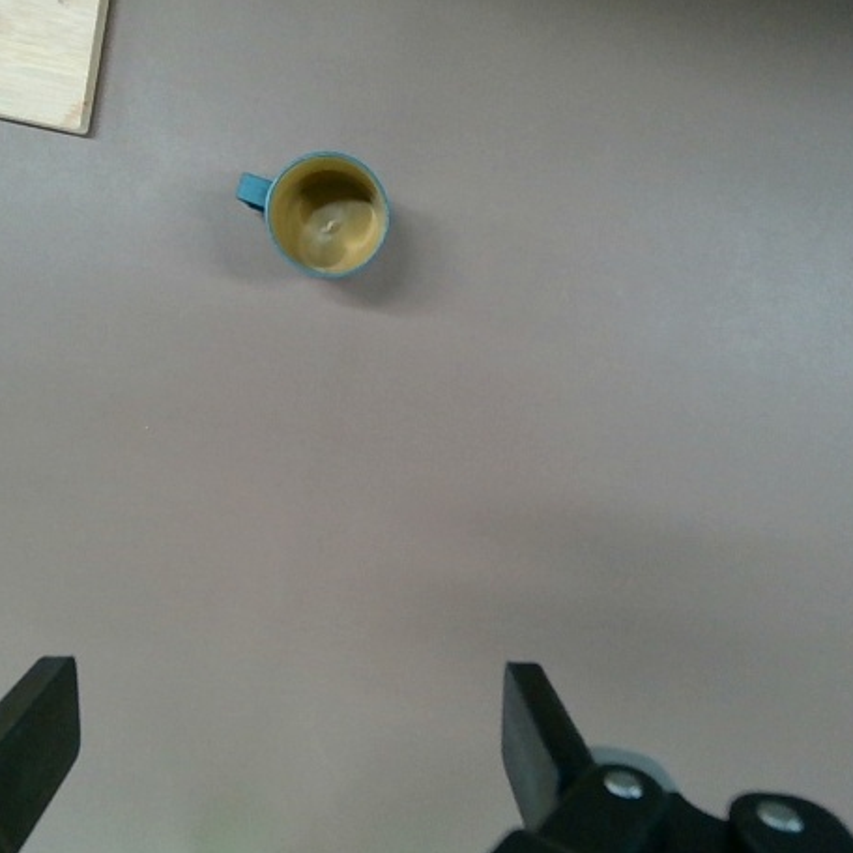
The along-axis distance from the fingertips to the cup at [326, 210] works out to 408 mm.
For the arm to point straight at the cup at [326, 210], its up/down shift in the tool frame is 169 mm up.
